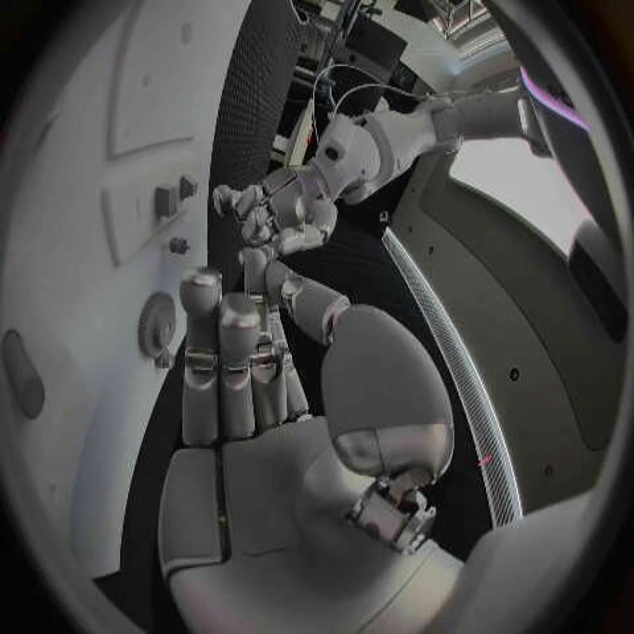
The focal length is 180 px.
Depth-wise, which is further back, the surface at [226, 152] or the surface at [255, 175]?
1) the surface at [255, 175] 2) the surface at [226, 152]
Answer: 1) the surface at [255, 175]
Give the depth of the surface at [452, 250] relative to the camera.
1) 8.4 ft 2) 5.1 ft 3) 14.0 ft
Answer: 2) 5.1 ft
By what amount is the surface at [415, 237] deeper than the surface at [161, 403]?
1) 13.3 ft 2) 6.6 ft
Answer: 2) 6.6 ft
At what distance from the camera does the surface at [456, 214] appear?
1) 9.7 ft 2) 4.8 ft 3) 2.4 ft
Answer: 2) 4.8 ft
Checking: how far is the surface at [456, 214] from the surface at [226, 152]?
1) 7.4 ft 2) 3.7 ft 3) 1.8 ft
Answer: 1) 7.4 ft
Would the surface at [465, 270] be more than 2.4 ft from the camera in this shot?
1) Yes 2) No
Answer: 1) Yes
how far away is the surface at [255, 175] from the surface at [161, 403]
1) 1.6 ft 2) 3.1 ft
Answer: 1) 1.6 ft
